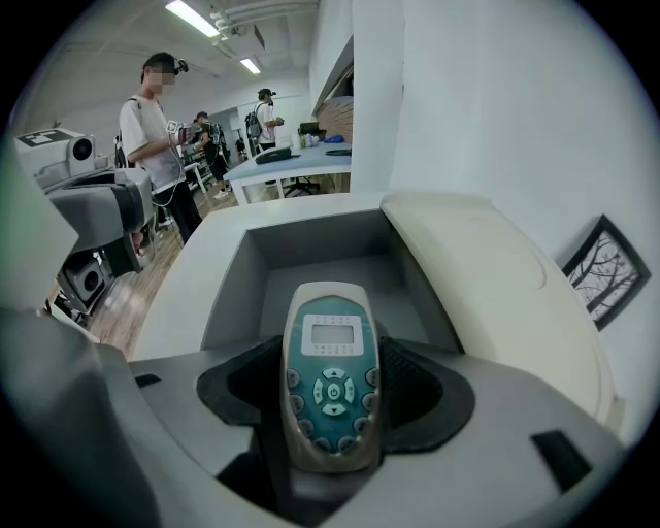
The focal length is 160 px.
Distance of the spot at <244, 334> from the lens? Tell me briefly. The spot at <244, 334> lies at roughly 4.0 inches from the camera.
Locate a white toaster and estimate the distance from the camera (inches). I can't find the white toaster in this picture.
